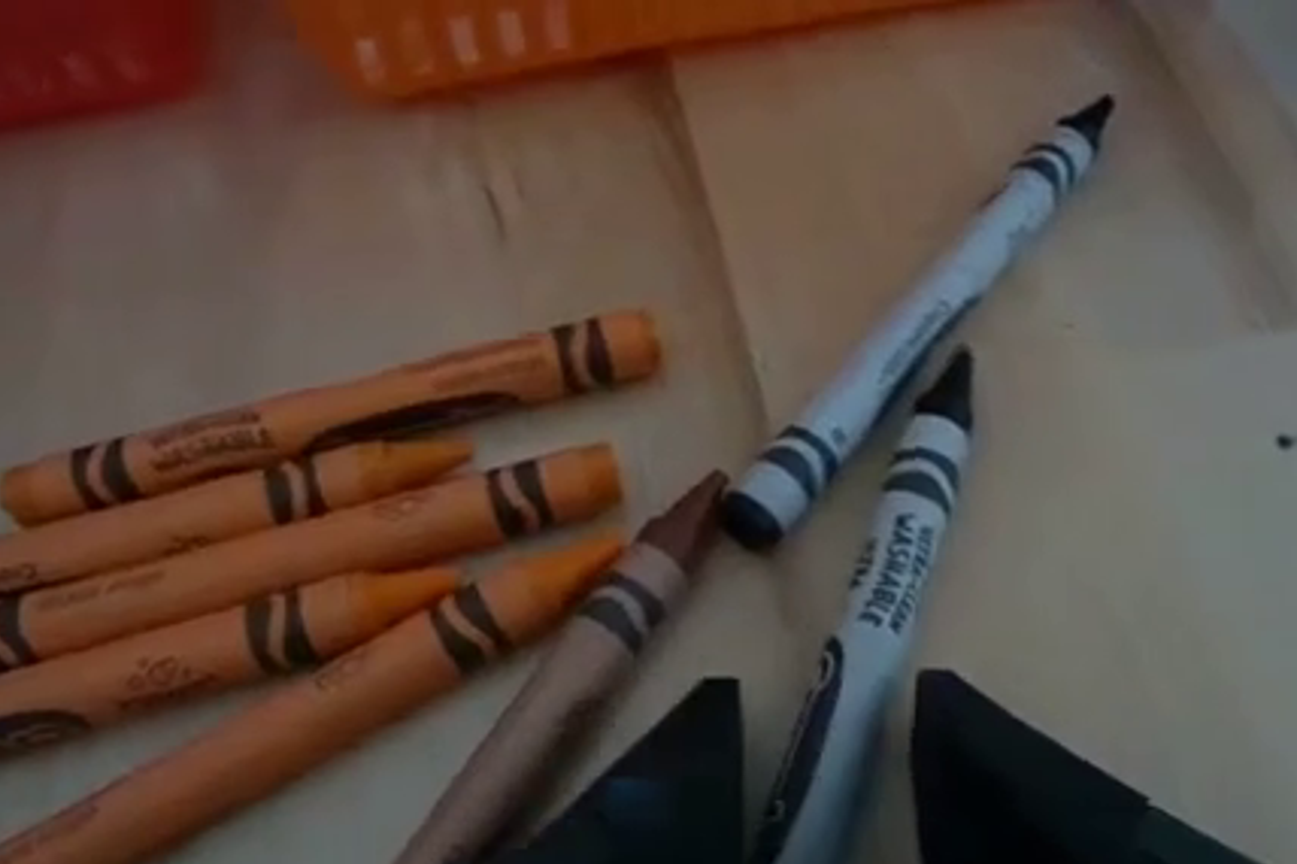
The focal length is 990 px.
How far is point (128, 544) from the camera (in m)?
0.116
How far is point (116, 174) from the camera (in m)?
0.148
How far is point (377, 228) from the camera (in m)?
0.143
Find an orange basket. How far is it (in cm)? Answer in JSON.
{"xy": [407, 46], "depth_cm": 14.2}
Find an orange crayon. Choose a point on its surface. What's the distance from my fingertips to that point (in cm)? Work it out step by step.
Where the fingertips would meet: pixel (826, 716), depth ≈ 10.9 cm
Orange crayon: pixel (595, 353), depth ≈ 12.7 cm
Forward = object depth - fingertip depth = 12.7 - 10.9 = 1.8 cm
Right of the fingertips ≈ -2.8 cm
Down from the fingertips ≈ -4.4 cm
Straight-line distance = √(forward² + right² + down²) = √(1.8² + (-2.8)² + (-4.4)²) = 5.5 cm
